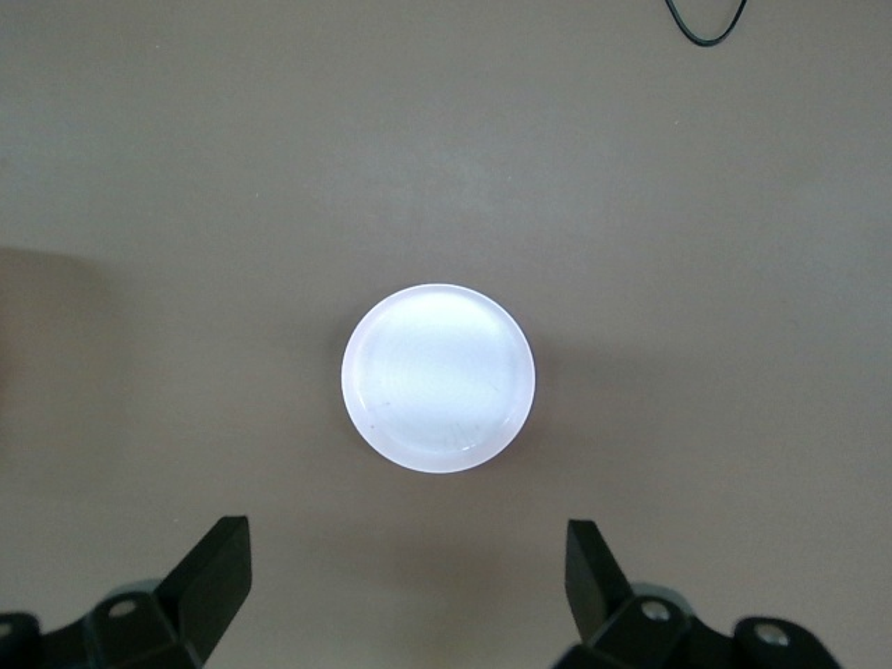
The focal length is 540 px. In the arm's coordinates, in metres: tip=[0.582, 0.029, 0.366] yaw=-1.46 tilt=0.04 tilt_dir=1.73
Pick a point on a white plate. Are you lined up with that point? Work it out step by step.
White plate: at (438, 372)
Where the gripper would land: (451, 353)
Offset right in the image ≈ -0.013 m
Offset up in the image ≈ -0.020 m
Image right, in the arm's axes = (cos(yaw), sin(yaw)) = (cos(-1.46), sin(-1.46)) = (0.111, -0.994)
Image up, in the arm's axes = (-sin(yaw), cos(yaw)) = (0.994, 0.111)
Move = offset right × image right + offset up × image up = -0.013 × (0.111, -0.994) + (-0.020) × (0.994, 0.111) = (-0.021, 0.011) m
Goal = tip + move = (0.582, 0.029) + (-0.021, 0.011) = (0.561, 0.040) m
Distance to move = √((-0.021)² + 0.011²) = 0.024 m
Lined up (within 0.02 m)? 0.024 ≥ 0.02, so no
